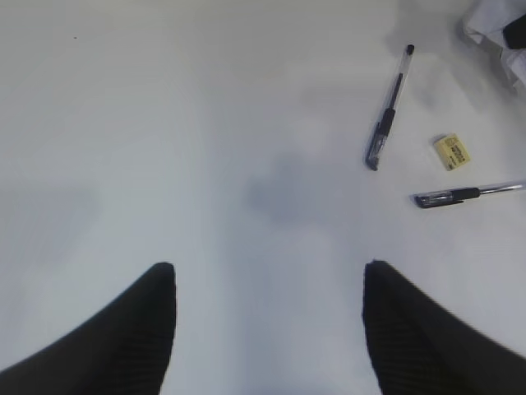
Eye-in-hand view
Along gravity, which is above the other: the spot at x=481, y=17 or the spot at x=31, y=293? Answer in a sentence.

The one that's higher is the spot at x=481, y=17.

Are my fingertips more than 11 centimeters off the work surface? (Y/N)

Y.

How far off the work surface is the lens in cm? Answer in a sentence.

The lens's height over the work surface is 35.2 centimeters.

